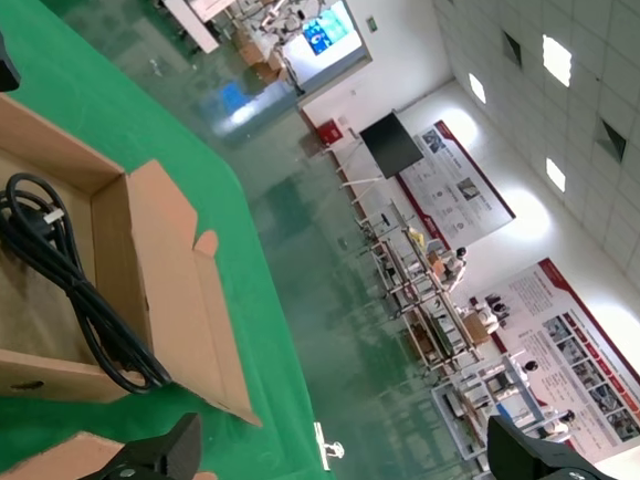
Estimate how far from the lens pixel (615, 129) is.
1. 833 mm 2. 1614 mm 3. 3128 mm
3

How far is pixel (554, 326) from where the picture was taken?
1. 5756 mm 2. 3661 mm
2

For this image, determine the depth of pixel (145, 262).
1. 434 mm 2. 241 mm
1

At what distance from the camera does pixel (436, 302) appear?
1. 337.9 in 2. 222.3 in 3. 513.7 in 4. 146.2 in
4

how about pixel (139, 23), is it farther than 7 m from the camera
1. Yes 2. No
2

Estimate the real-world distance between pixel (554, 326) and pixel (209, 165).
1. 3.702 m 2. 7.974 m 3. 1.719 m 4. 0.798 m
1

